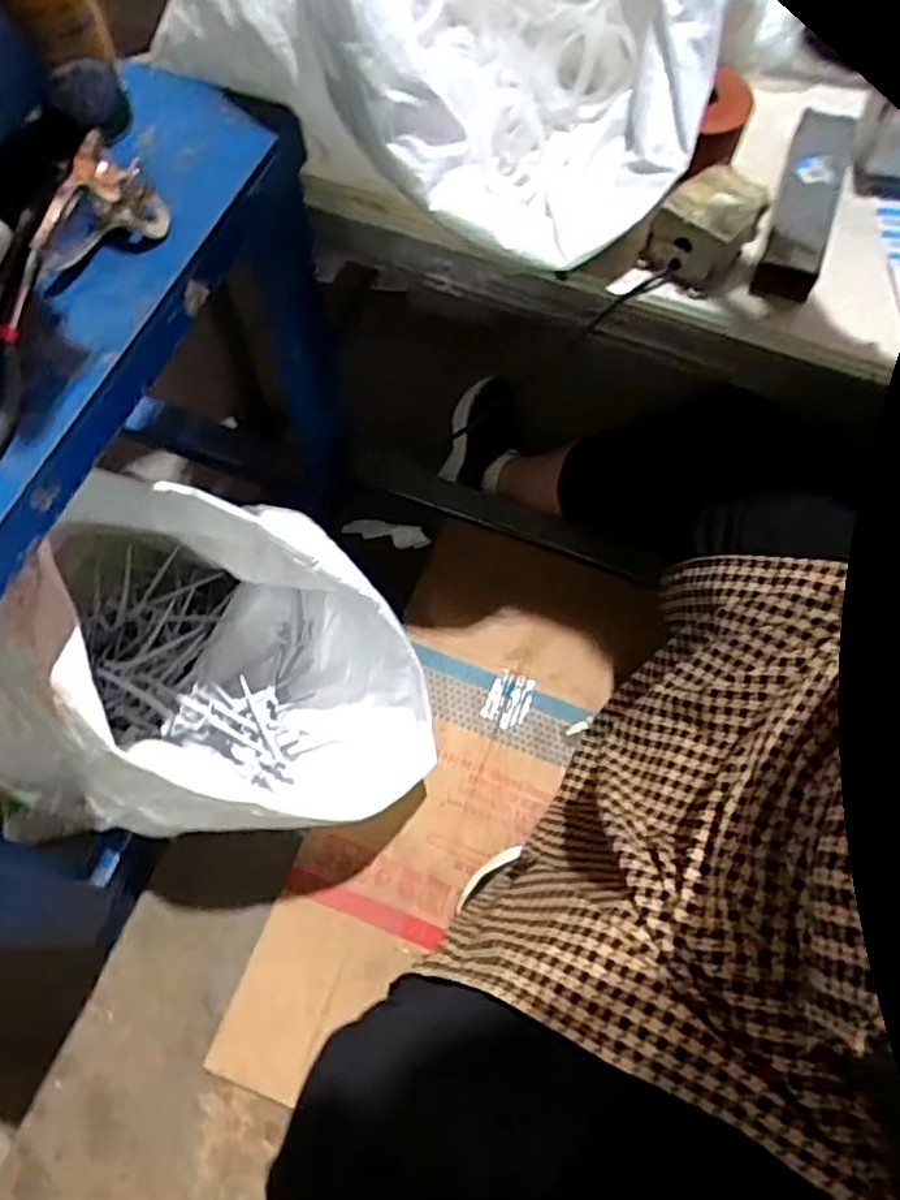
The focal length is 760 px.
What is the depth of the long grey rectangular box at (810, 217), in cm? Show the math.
Opposite edges: (833, 112), (778, 299)
True size: about 16.5 cm
Size in pixels = sqrt((833 - 778)^2 + (299 - 112)^2) = 195 px
Depth = focal length * true size / size in pixels = 760 * 16.5 / 195 = 64.3 cm
